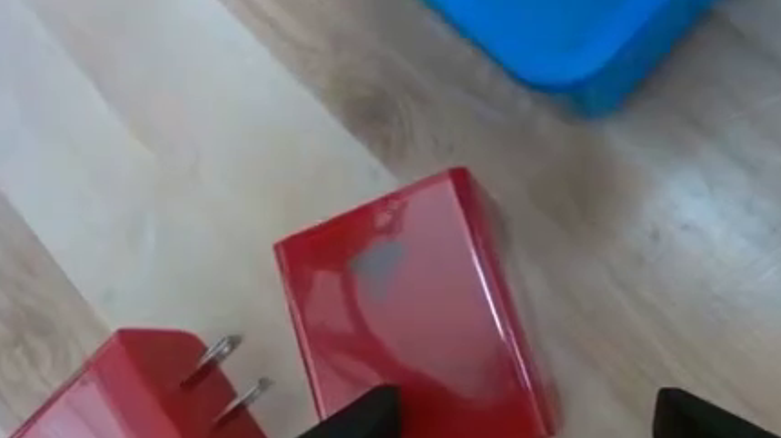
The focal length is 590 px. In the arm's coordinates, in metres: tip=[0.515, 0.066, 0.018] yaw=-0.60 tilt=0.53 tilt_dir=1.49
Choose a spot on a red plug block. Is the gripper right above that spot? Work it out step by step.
Red plug block: at (415, 320)
Where the gripper would land: (532, 410)
Gap right in the image ≈ -0.020 m
Gap up in the image ≈ 0.017 m
Image right, in the arm's axes = (cos(yaw), sin(yaw)) = (cos(-0.60), sin(-0.60)) = (0.825, -0.565)
Image up, in the arm's axes = (-sin(yaw), cos(yaw)) = (0.565, 0.825)
Move = gap right * image right + gap up * image up = -0.020 * (0.825, -0.565) + 0.017 * (0.565, 0.825) = (-0.007, 0.025) m
Goal = tip + move = (0.515, 0.066) + (-0.007, 0.025) = (0.508, 0.091) m
Distance to move = sqrt((-0.007)^2 + 0.025^2) = 0.026 m
Lined up (within 0.02 m)? 0.026 >= 0.02, so no
